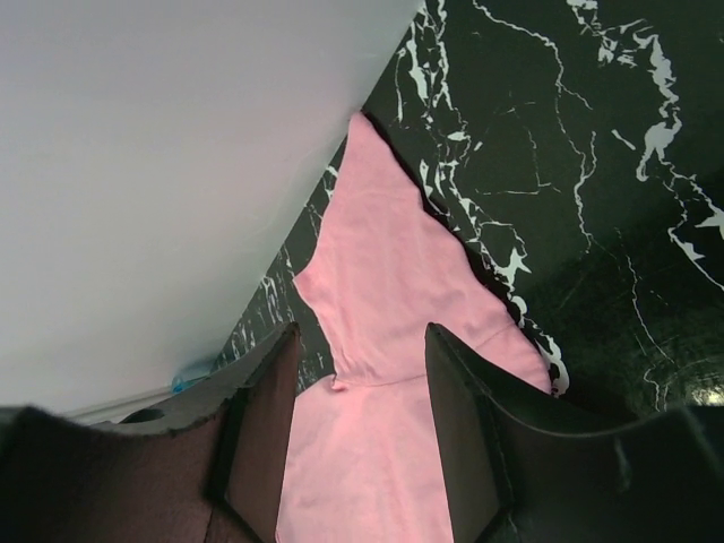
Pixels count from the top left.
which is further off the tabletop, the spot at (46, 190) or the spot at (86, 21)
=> The spot at (46, 190) is higher.
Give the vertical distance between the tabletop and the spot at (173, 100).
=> It's 12.3cm up.
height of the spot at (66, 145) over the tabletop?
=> Its height is 17.8cm.
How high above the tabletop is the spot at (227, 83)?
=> It's 9.6cm up.
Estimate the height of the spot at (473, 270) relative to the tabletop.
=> Its height is 0.0cm.
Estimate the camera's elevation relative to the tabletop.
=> It's 17.4cm up.
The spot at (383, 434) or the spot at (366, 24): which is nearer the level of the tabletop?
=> The spot at (383, 434) is lower.
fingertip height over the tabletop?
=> I'd estimate 10.1cm.
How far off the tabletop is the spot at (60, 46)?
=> It's 17.3cm up.
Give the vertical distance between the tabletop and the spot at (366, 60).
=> It's 1.5cm up.
